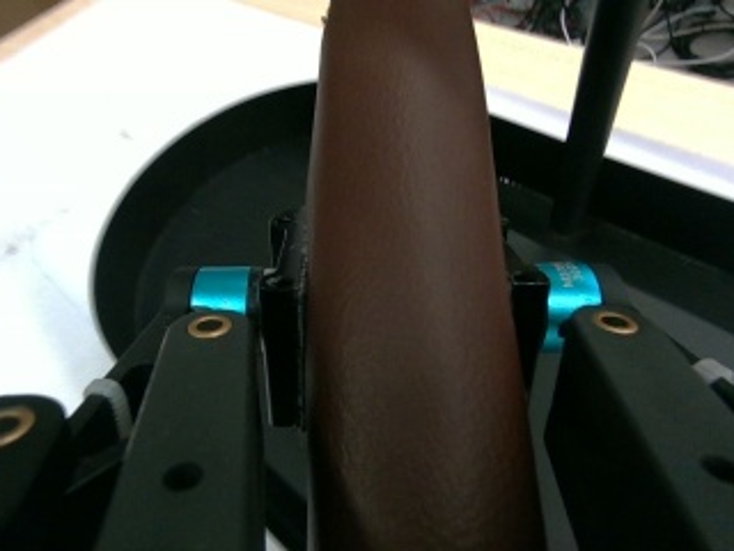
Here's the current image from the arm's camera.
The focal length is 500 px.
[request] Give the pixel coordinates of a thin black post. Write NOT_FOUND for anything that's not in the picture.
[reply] <597, 104>
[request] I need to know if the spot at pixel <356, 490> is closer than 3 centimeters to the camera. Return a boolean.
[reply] False
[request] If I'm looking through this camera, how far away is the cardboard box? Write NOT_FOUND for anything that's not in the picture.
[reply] NOT_FOUND
